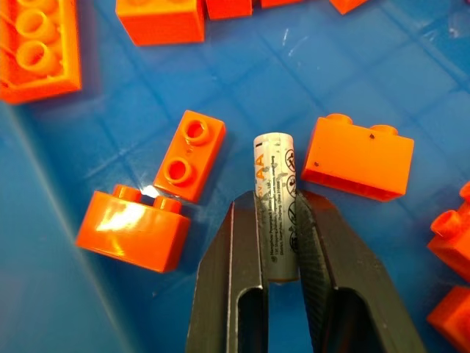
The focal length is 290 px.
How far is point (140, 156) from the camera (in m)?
0.116
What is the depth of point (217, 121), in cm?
10.9
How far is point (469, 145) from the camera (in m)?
0.111
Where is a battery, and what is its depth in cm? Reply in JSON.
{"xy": [275, 206], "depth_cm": 9.1}
